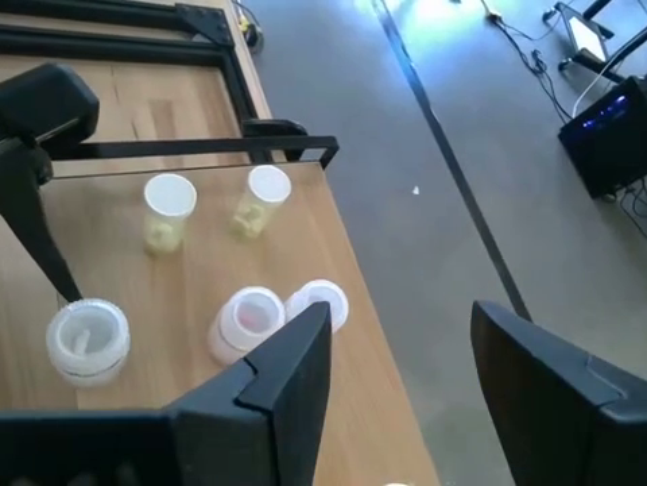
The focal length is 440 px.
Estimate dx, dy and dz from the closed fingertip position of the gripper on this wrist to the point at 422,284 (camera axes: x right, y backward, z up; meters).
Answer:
(0.363, -1.547, -0.140)

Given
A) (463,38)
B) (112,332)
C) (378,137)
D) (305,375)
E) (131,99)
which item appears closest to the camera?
(305,375)

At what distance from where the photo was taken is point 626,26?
3383 mm

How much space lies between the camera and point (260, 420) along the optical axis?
0.185 ft

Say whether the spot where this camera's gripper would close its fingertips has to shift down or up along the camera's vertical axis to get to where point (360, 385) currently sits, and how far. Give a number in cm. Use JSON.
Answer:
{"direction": "down", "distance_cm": 8.2}

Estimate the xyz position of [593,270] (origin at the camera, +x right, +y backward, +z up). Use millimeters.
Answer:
(1389, -2105, -142)

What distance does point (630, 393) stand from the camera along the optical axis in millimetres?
58

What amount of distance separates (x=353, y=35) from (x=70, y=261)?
2.143m

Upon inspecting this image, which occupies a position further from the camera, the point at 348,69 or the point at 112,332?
the point at 348,69

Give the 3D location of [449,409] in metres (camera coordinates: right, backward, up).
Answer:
(0.438, -1.471, -0.576)

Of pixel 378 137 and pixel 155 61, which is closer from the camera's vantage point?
pixel 155 61

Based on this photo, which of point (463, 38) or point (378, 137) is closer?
point (378, 137)

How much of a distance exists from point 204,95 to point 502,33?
284.9cm

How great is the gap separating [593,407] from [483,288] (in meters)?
1.828

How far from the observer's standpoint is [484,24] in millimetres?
2696

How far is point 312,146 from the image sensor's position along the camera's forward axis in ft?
1.110

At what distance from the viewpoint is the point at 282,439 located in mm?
63

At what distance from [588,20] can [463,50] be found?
1392 millimetres

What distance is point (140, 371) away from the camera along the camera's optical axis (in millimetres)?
260

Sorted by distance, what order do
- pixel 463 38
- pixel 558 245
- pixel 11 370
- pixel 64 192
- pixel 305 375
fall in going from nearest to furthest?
1. pixel 305 375
2. pixel 64 192
3. pixel 11 370
4. pixel 558 245
5. pixel 463 38

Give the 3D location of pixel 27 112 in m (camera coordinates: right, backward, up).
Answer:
(-0.139, -0.219, 0.062)

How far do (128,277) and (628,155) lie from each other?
266.6cm

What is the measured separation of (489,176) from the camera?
208.7 cm

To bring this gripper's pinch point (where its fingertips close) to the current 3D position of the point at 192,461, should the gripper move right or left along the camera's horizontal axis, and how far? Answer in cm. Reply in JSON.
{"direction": "left", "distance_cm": 3.3}

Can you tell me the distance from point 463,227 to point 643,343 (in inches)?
45.59

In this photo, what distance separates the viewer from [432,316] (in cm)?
160.7

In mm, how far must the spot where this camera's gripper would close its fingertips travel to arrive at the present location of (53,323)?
168
